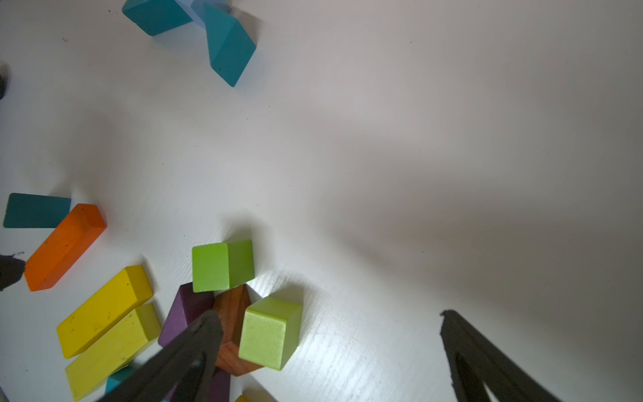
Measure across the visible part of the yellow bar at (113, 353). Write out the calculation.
Actual size ≈ 3.1 cm
Endpoints: (100, 338), (124, 365)
Apparent size = sqrt((124 - 100)^2 + (365 - 338)^2) = 36 px
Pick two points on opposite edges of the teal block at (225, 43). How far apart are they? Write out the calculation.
Actual size ≈ 3.6 cm
Endpoints: (208, 46), (251, 40)
Apparent size = sqrt((251 - 208)^2 + (46 - 40)^2) = 43 px
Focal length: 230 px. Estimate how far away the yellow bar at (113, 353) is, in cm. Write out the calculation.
Distance = focal length * actual size / apparent size = 230 * 3.1 / 36 = 19.8 cm
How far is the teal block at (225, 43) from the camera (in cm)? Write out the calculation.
Distance = focal length * actual size / apparent size = 230 * 3.6 / 43 = 19.3 cm
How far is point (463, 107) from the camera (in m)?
0.161
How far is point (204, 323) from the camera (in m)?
0.088
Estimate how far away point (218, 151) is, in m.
0.199
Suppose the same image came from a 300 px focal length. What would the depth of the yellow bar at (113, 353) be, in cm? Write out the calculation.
Distance = focal length * actual size / apparent size = 300 * 3.1 / 36 = 25.8 cm
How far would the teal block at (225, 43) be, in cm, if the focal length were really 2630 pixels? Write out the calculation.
Distance = focal length * actual size / apparent size = 2630 * 3.6 / 43 = 220.2 cm
